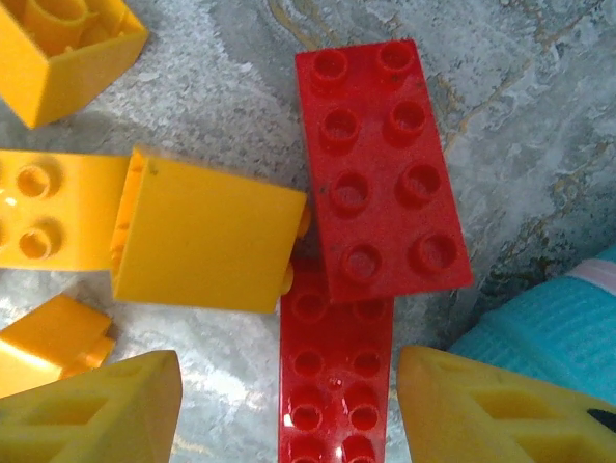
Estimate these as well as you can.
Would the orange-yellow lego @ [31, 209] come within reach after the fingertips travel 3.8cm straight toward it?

No.

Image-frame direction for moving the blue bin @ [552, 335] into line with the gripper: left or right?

Left.

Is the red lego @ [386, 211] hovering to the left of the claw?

No.

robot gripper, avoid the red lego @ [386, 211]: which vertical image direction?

Down.

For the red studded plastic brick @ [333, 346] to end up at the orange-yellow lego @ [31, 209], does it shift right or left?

Left.

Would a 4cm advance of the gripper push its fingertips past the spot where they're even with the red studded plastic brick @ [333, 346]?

Yes.

